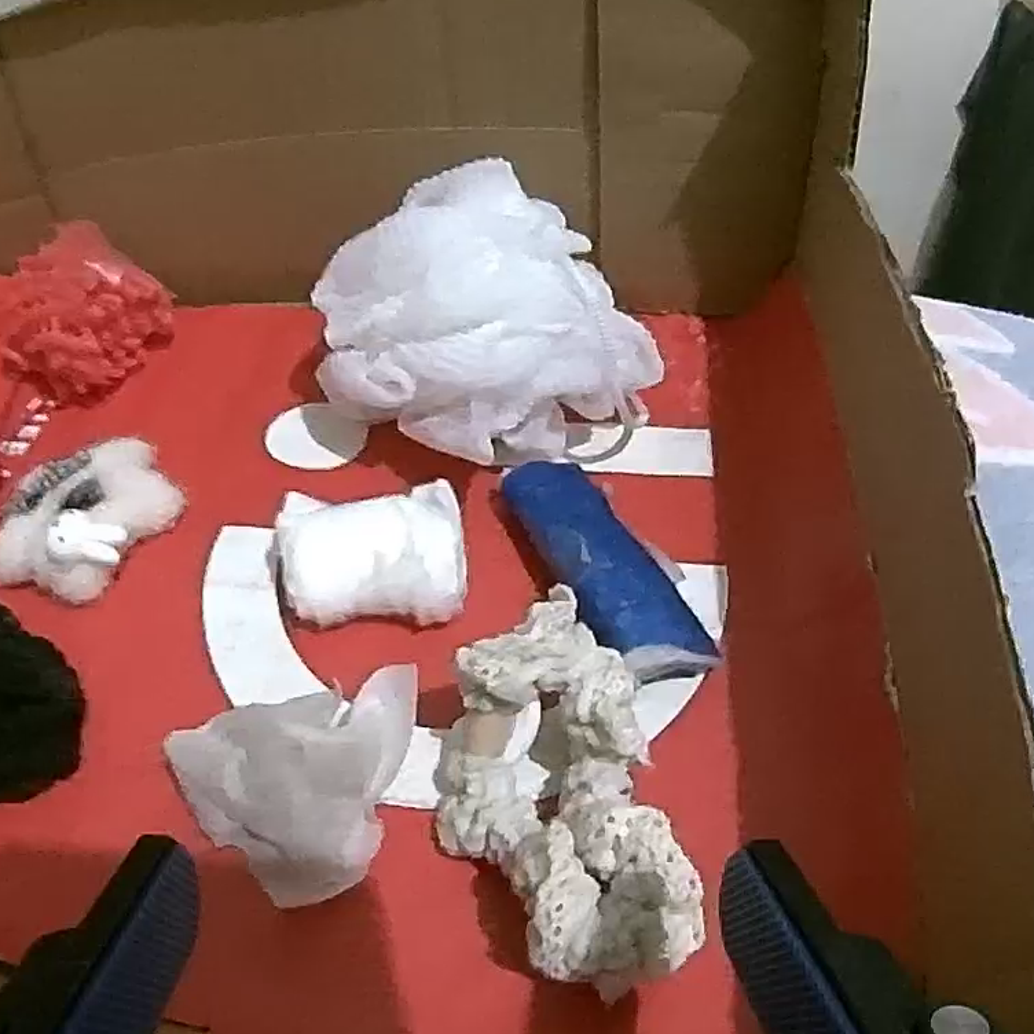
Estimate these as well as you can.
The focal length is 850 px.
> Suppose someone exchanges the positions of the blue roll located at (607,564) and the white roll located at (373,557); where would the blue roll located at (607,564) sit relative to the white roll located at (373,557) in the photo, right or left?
left
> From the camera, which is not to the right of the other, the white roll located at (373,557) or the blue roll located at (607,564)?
the white roll
